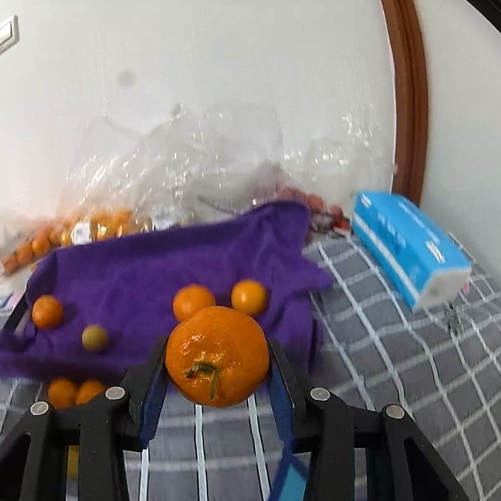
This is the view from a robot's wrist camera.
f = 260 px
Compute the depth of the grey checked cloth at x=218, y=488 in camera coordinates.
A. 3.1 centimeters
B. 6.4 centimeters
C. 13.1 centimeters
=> C. 13.1 centimeters
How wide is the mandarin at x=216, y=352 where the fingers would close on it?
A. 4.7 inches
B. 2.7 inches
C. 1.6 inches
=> C. 1.6 inches
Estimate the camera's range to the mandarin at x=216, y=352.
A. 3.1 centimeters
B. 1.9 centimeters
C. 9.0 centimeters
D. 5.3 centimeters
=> C. 9.0 centimeters
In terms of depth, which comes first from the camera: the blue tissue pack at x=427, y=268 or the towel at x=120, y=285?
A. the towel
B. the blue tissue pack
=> B. the blue tissue pack
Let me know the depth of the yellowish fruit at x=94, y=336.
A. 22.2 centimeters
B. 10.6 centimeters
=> A. 22.2 centimeters
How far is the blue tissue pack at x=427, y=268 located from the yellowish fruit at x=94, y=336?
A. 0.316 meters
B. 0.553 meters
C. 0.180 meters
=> A. 0.316 meters
